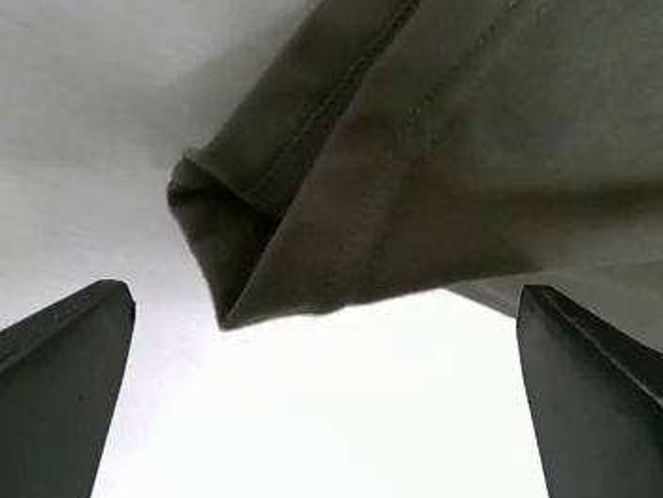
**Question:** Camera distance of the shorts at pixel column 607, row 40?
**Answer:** approximately 15.6 cm

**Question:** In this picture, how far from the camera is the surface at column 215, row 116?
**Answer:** approximately 17.3 cm

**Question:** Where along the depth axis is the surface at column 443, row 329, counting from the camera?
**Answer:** approximately 23.6 cm

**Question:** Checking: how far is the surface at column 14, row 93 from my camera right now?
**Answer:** approximately 16.4 cm

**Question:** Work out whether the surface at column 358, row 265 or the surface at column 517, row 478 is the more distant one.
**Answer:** the surface at column 517, row 478

